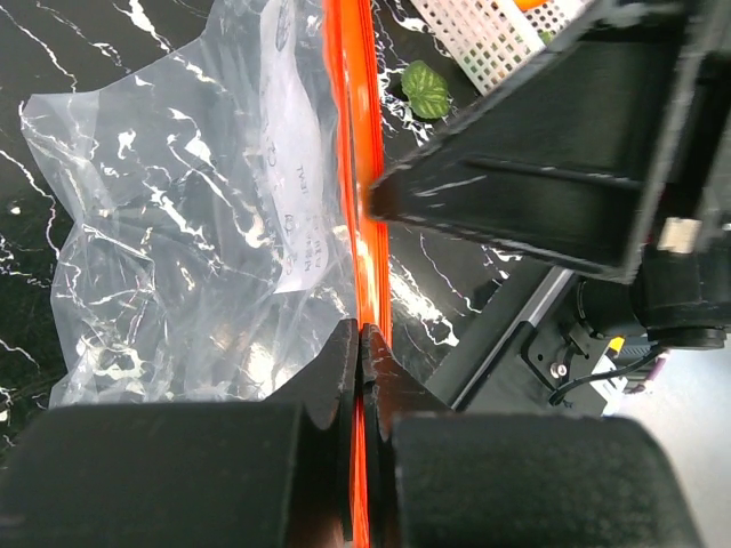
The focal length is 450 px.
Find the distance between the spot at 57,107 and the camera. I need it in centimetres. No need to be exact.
30 centimetres
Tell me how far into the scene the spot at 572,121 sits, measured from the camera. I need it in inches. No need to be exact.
5 inches
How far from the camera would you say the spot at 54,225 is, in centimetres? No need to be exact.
29 centimetres
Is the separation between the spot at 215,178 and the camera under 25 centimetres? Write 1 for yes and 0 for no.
0
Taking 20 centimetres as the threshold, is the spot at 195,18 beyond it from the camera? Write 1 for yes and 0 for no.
1
